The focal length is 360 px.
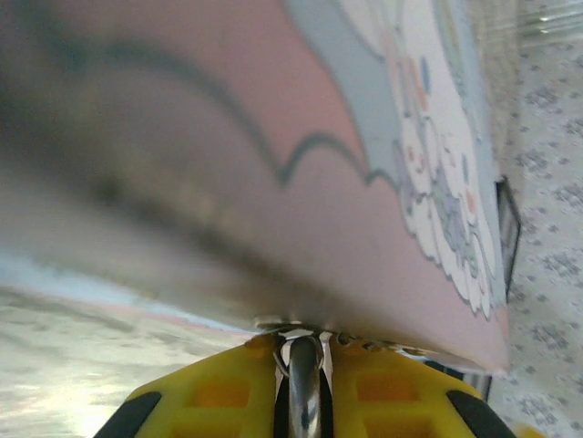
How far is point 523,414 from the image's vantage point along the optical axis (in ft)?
1.83

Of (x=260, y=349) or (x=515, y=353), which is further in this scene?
(x=515, y=353)

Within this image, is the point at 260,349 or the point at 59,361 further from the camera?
the point at 59,361

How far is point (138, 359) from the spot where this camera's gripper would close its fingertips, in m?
0.07

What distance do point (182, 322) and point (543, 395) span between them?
0.64 meters

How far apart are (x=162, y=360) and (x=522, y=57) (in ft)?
2.60

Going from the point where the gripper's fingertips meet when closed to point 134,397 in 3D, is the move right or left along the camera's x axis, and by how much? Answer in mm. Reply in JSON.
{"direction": "left", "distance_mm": 30}

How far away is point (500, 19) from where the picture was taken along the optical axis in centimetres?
45.6

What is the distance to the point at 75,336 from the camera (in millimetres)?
110

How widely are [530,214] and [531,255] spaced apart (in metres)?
0.07

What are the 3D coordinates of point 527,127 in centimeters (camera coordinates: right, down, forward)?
(41.7, -16.6, 63.5)

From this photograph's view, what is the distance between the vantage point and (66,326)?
10.8cm

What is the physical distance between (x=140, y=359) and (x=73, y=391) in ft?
0.07

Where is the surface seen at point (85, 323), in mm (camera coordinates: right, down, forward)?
(-67, 33, 112)

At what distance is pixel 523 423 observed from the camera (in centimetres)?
52.2

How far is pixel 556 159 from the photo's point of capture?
1.968ft

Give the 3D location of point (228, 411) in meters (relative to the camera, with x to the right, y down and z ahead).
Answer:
(-0.011, 0.031, 0.058)

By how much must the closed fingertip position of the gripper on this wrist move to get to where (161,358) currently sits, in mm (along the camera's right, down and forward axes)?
(-53, 18, 43)

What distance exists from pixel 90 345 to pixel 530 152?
2.361 ft

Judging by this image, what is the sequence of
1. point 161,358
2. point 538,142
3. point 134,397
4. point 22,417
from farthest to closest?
point 538,142, point 161,358, point 22,417, point 134,397

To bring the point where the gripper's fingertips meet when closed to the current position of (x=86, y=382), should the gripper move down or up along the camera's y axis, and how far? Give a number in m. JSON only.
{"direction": "down", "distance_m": 0.018}

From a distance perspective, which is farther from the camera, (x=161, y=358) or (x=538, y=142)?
(x=538, y=142)

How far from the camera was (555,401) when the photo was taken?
0.54 metres

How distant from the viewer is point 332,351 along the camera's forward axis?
79mm

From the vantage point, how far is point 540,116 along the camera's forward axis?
62.6 cm

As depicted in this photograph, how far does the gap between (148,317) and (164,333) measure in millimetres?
10

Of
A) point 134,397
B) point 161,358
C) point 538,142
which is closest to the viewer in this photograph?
point 134,397
